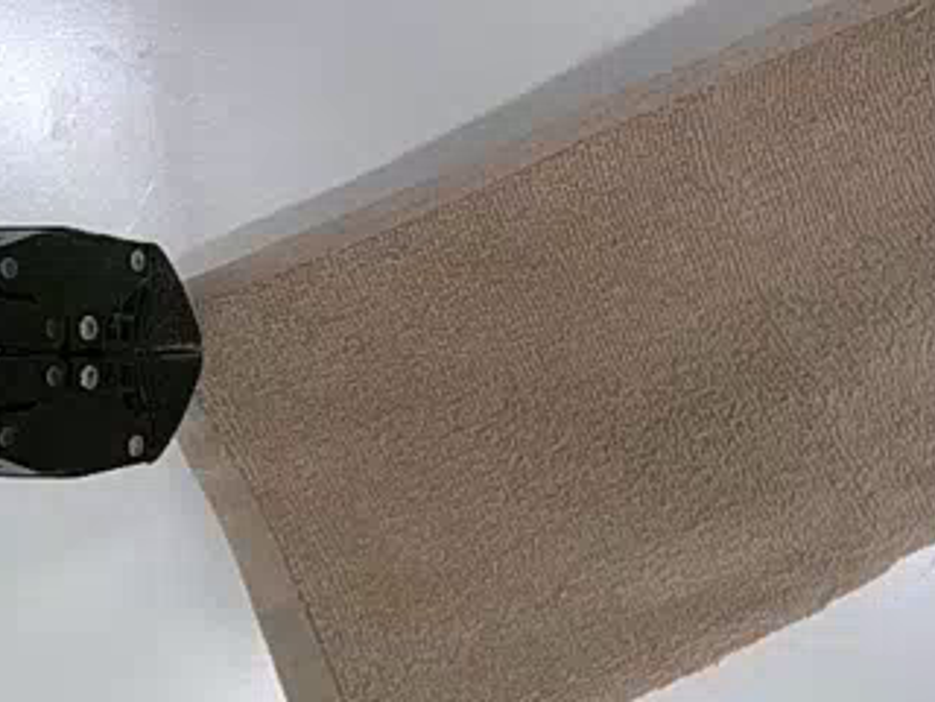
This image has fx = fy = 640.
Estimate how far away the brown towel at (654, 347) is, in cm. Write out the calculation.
Real size ~ 19.3 cm
Edges: (560, 127), (774, 627)
Apparent size = sqrt((774 - 560)**2 + (627 - 127)**2) = 544 px
Depth = focal length * real size / apparent size = 640 * 19.3 / 544 = 22.7 cm
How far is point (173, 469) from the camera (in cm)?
22.3
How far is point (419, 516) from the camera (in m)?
0.22
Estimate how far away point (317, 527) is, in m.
0.22
